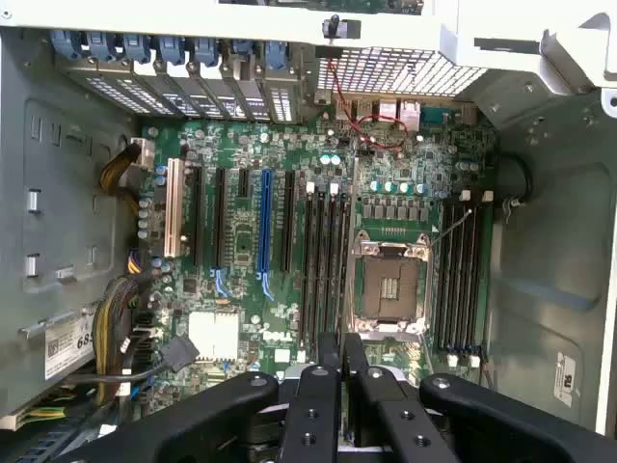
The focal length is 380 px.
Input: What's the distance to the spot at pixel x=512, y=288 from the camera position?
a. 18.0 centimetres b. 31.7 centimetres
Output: b
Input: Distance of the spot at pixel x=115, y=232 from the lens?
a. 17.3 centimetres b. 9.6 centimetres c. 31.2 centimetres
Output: c
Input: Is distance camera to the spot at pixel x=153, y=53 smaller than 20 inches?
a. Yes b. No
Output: a
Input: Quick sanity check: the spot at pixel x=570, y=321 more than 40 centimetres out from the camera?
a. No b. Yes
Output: a
